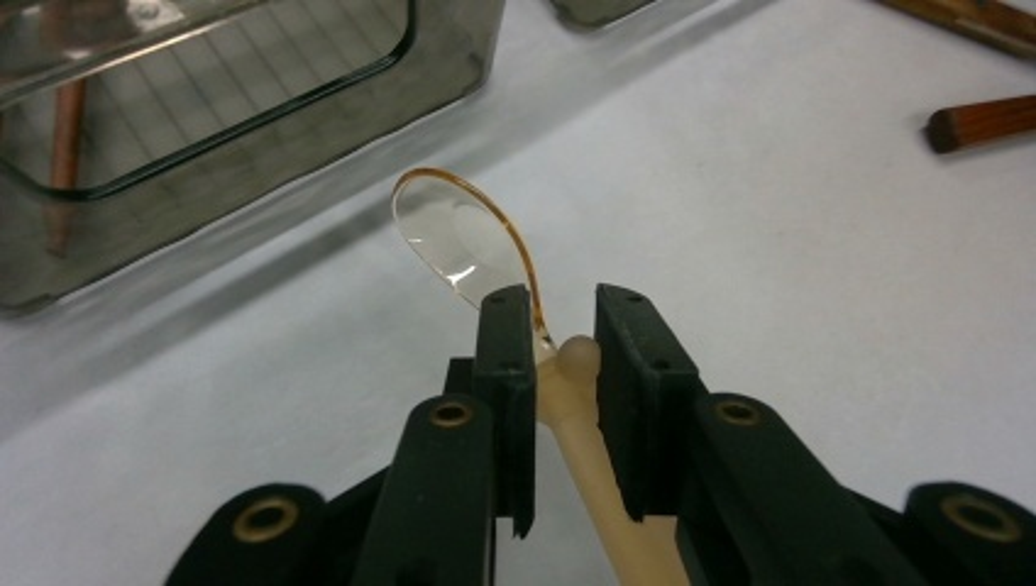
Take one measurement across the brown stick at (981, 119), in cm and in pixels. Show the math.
Actual size ≈ 1.5 cm
Opposite edges: (977, 103), (987, 143)
Size in the image = √((987 - 977)² + (143 - 103)²) = 41 px
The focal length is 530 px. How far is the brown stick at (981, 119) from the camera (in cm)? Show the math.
Depth = focal length × actual size / size in the image = 530 × 1.5 / 41 = 19.4 cm
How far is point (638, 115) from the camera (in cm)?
18.1
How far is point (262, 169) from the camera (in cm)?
13.4
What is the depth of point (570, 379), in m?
0.09
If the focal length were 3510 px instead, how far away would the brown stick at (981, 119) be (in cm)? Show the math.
Depth = focal length × actual size / size in the image = 3510 × 1.5 / 41 = 128.4 cm
